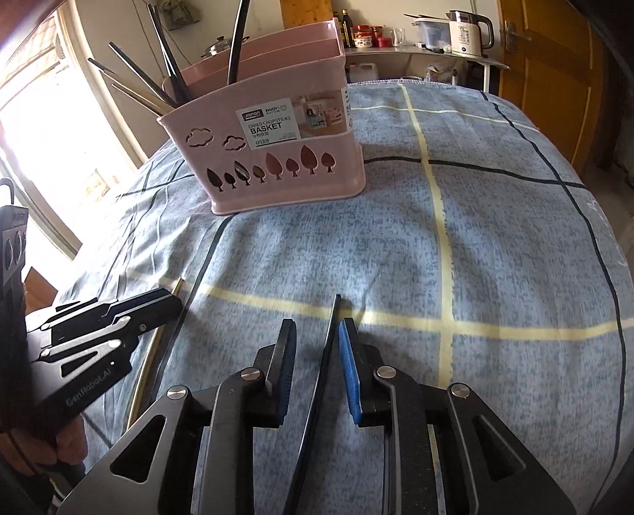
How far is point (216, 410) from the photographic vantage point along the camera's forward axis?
0.058m

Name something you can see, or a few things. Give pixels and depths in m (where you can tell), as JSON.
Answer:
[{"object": "pink divided chopstick basket", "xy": [197, 166], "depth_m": 0.177}, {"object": "black chopstick", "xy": [331, 340], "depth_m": 0.124}, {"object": "bright window", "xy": [47, 138]}, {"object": "wooden door", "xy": [555, 79]}, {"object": "kettle", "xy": [469, 33]}, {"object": "cloth", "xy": [495, 237], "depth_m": 0.131}]

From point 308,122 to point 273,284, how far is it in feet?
0.362

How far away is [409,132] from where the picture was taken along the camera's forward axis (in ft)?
0.749

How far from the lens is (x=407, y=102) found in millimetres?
288

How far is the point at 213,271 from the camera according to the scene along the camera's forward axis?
0.171 m

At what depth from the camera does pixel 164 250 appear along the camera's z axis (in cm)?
19.8

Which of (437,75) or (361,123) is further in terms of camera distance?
(437,75)

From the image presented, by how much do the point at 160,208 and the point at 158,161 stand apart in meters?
0.226

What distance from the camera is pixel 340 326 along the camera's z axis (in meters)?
0.116

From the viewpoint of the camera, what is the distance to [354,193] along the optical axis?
0.604 ft

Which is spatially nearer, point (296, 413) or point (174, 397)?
point (174, 397)

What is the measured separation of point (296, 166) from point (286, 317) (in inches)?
4.41

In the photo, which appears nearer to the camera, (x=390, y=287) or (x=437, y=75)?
(x=390, y=287)

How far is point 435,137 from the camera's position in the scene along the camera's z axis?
0.214 metres

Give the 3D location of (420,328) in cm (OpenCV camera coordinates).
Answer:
(5.4, 3.2, 11.5)

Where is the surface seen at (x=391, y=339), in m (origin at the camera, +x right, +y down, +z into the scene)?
(0.038, 0.037, 0.116)

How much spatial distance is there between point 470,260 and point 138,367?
0.244 m
